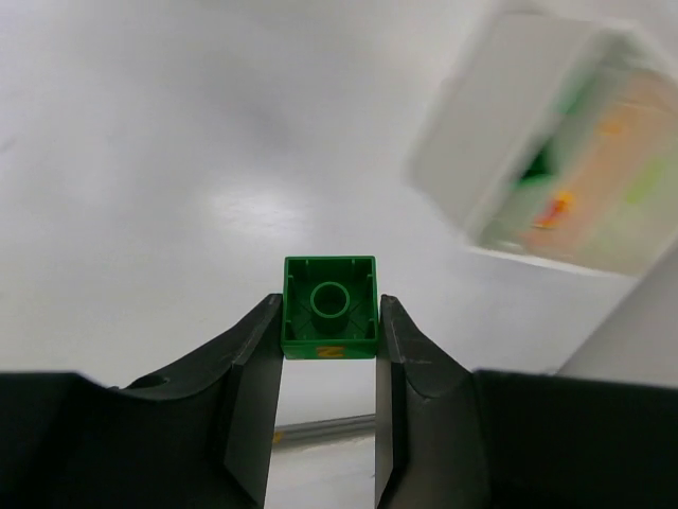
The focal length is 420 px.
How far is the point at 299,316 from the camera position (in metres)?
0.15

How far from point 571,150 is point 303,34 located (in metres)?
0.24

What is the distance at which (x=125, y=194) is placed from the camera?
24.2 cm

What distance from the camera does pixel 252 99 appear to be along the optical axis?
240 millimetres

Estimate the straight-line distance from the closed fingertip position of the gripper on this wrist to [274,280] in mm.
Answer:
188

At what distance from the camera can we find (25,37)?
0.18 m

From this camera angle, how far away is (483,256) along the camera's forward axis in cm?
43.5

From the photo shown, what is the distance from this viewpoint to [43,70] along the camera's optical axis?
191 millimetres

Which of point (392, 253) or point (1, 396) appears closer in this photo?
point (1, 396)

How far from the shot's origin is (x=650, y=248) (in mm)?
396

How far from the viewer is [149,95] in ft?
0.71

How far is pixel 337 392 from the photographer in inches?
18.79

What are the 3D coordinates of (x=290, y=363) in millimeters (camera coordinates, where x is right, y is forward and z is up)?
(-47, 407, -102)

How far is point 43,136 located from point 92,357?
0.17 m

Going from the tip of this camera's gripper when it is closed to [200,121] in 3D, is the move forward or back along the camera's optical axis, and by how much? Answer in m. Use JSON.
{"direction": "forward", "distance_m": 0.085}

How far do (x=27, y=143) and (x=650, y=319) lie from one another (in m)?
0.86

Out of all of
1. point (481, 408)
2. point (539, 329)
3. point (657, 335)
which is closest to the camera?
point (481, 408)

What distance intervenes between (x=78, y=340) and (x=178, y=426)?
28.1 centimetres

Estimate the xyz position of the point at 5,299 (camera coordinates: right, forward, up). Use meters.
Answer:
(-0.202, 0.250, -0.025)

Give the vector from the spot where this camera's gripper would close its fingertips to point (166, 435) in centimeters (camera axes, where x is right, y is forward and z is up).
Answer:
(-1.8, -9.3, -0.8)

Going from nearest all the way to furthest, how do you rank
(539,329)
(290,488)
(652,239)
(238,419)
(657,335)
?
(238,419)
(652,239)
(290,488)
(539,329)
(657,335)

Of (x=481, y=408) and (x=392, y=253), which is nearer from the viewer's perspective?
(x=481, y=408)

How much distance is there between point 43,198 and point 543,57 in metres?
0.28

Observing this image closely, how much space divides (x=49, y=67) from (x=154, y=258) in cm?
12.2

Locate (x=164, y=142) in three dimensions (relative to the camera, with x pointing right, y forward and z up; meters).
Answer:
(-0.098, 0.233, 0.065)

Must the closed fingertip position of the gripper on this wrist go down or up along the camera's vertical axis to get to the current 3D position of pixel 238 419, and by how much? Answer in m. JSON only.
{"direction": "down", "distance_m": 0.018}

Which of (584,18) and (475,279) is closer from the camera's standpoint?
(584,18)
